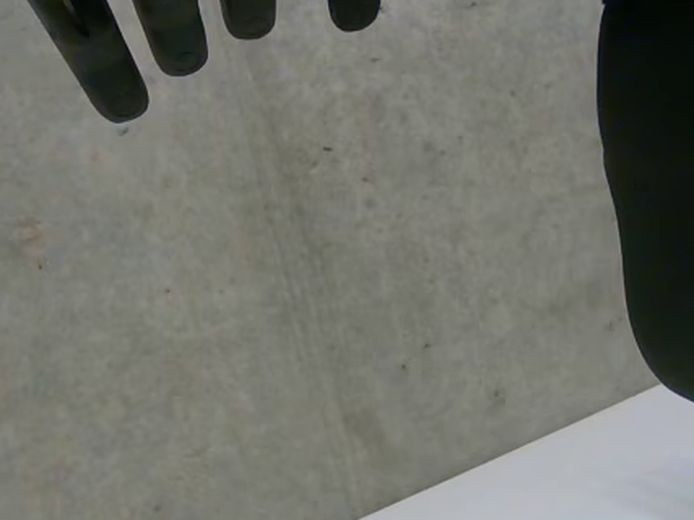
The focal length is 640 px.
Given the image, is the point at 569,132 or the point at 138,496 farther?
the point at 569,132

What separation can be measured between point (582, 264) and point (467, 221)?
0.610 feet

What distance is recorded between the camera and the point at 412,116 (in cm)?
77.6

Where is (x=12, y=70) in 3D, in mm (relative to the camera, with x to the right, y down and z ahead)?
(-327, -185, 640)

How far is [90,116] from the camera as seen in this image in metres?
0.661

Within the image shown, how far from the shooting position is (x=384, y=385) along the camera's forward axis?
2.481 ft

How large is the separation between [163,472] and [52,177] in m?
0.322

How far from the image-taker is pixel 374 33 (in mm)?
762

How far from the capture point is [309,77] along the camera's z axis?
73.6 cm

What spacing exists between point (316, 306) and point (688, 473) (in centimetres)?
43.2

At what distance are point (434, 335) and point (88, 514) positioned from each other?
425 mm

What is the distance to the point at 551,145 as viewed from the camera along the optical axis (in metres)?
0.840

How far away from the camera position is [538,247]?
83.0 cm

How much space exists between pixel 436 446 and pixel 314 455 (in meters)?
0.155

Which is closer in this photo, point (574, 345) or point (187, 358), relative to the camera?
point (187, 358)

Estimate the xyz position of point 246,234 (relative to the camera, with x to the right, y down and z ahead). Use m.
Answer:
(-0.110, -0.027, 0.709)

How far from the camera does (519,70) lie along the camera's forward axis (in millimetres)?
825

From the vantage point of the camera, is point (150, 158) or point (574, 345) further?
point (574, 345)

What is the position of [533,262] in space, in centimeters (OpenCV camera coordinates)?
(24.6, 0.3, 82.7)

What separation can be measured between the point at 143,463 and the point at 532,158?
0.594 m

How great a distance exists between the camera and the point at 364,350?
75.0cm
